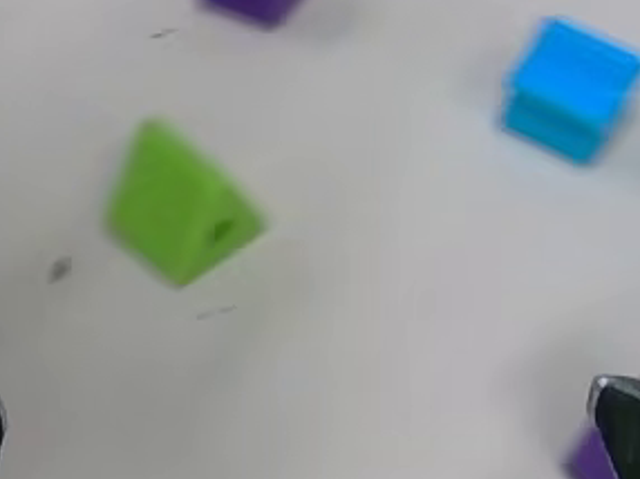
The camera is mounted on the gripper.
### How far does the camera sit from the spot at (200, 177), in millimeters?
About 211 mm

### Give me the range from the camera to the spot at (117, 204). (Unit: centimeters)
About 23 cm

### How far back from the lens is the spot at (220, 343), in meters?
About 0.21 m

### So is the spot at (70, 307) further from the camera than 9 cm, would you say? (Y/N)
Y

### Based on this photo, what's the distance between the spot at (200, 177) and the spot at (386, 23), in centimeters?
About 12 cm

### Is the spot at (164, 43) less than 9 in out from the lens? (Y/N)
N

